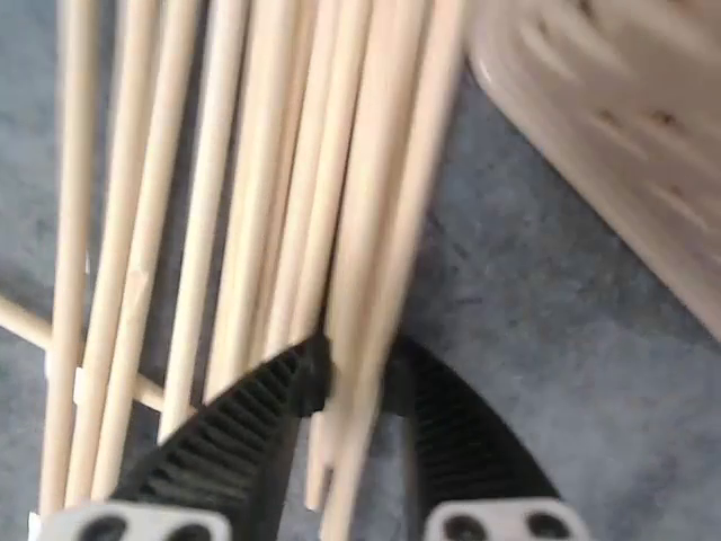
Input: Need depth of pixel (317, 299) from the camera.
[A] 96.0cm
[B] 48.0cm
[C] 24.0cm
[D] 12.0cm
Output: D
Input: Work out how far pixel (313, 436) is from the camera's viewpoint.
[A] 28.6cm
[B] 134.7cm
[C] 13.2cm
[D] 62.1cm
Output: C
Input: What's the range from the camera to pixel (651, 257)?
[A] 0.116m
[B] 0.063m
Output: A
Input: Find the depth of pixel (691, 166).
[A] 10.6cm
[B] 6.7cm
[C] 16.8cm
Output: B
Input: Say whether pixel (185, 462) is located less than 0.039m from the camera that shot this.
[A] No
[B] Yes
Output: A
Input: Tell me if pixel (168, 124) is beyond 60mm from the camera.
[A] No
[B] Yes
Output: B
